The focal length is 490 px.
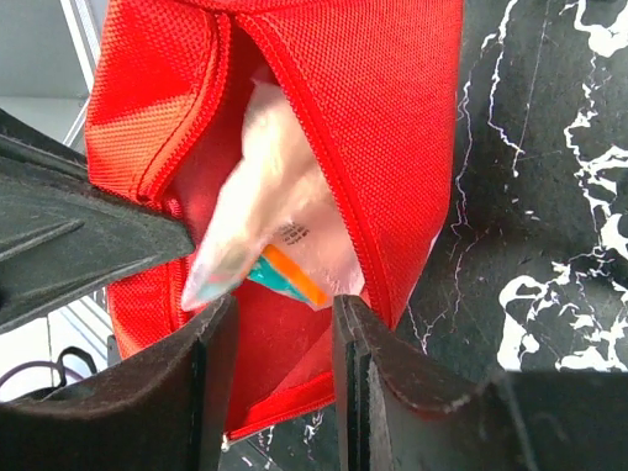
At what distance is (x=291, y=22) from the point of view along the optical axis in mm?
126

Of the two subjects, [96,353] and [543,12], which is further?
[96,353]

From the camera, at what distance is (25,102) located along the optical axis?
0.428 meters

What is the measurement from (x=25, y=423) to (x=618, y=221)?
0.674ft

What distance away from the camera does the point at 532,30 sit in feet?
0.650

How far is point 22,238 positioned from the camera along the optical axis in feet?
0.490

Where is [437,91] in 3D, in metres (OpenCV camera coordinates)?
(0.039, -0.046, 0.156)

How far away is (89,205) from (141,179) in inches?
0.81

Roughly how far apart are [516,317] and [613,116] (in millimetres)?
93

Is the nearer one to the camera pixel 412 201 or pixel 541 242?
pixel 412 201

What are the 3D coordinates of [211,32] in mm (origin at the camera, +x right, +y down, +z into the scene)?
(-26, -52, 125)

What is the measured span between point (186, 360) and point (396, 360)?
3.9cm

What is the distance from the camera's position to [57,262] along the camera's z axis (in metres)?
0.157

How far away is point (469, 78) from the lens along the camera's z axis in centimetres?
21.9

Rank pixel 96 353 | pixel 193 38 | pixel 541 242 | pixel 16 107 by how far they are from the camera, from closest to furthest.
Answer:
pixel 193 38 < pixel 541 242 < pixel 16 107 < pixel 96 353

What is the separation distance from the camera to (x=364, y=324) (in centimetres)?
11.2

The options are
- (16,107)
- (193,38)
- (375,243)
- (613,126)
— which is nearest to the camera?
(193,38)

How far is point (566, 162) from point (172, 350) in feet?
0.568

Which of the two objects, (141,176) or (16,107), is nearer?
(141,176)

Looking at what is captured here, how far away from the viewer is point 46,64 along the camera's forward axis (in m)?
0.403

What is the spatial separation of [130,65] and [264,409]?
0.126m

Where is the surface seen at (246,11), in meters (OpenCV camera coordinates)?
(-0.017, -0.056, 0.122)

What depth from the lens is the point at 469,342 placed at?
0.238 meters
